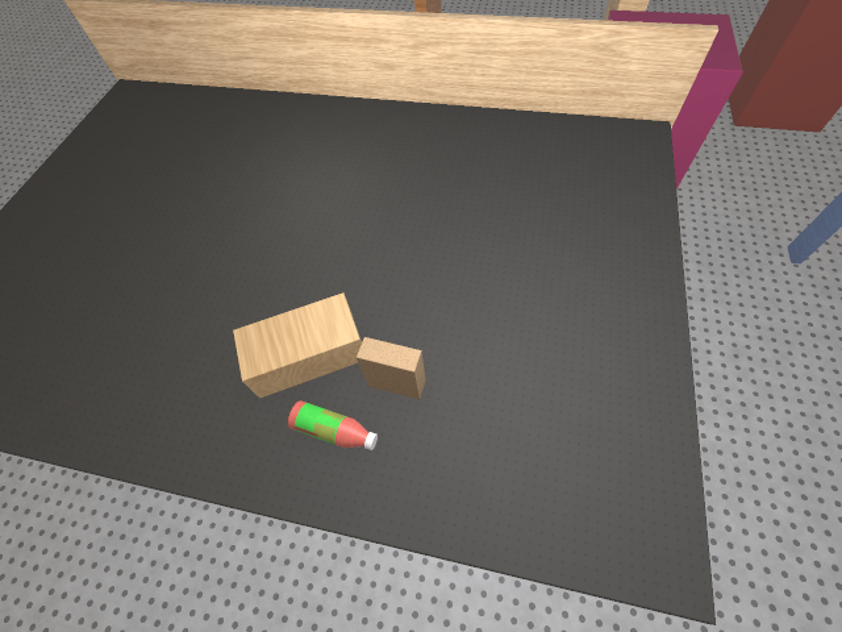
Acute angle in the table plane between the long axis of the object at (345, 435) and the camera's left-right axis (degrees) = 20
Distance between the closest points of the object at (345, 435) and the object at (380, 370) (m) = 0.077
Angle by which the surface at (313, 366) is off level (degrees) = 90
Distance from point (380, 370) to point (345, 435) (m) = 0.130
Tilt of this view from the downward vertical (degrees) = 31
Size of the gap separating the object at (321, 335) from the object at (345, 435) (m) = 0.051
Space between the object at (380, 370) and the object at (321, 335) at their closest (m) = 0.026
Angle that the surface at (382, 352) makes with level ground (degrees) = 0
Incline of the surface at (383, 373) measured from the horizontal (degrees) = 90
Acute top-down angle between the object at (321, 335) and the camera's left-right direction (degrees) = 21
